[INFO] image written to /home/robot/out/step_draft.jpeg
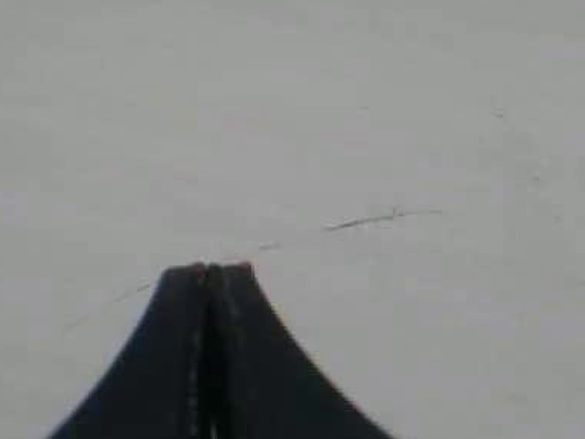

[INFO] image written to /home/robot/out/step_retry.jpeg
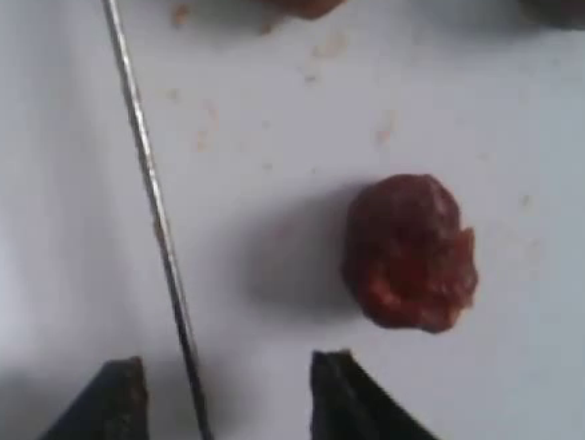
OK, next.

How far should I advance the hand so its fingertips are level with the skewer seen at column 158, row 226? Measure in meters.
About 0.021 metres.
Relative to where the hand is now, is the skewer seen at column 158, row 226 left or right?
Left.
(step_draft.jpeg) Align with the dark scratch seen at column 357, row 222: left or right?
Right.
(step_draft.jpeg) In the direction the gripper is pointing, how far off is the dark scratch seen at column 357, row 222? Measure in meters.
About 0.240 metres.
